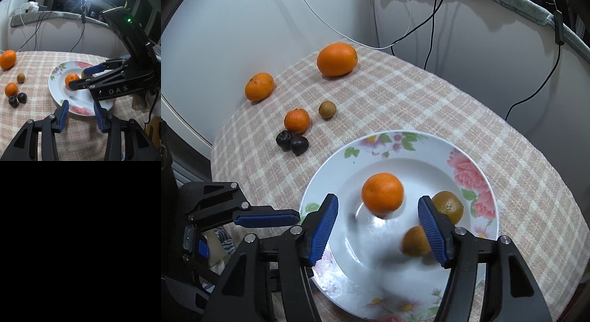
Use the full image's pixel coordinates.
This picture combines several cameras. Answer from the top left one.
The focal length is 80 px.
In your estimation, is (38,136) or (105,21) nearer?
(38,136)

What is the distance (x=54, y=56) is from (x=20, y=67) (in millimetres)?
145

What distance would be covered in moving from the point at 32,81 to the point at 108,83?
197mm

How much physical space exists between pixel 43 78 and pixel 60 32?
13.14 inches

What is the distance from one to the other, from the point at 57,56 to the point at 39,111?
228 millimetres

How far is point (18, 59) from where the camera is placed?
0.741 ft

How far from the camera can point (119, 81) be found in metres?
0.070

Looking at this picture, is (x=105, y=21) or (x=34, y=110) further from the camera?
(x=105, y=21)

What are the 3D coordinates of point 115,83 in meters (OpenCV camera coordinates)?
(0.036, 0.003, 0.071)

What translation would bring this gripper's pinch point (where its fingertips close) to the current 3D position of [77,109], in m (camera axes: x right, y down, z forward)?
(-0.007, 0.018, 0.007)

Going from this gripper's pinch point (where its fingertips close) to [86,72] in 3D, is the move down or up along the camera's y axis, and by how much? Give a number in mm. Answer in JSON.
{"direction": "up", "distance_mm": 57}

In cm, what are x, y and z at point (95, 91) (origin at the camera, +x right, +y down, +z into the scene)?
(1.7, 1.2, 8.2)

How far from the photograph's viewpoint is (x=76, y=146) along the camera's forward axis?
10.6 centimetres

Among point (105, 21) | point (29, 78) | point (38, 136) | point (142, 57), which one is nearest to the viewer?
point (142, 57)

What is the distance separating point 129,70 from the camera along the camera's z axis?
7.3 centimetres

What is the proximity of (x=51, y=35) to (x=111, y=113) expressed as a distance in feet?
1.591

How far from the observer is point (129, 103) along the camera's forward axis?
0.719 ft

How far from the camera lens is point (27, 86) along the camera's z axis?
169 mm

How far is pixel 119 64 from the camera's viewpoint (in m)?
0.134

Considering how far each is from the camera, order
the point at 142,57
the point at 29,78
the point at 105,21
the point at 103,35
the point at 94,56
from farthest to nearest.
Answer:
the point at 105,21, the point at 103,35, the point at 94,56, the point at 29,78, the point at 142,57

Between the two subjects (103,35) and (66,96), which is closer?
(66,96)

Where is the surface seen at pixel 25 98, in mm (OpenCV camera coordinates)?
(-125, 40, 137)

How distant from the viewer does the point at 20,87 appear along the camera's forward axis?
160 millimetres

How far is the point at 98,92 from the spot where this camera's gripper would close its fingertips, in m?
0.056

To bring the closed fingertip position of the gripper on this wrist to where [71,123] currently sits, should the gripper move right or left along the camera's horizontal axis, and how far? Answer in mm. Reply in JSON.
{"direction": "left", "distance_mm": 21}

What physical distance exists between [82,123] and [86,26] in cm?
48.9

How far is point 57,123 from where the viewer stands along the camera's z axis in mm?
70
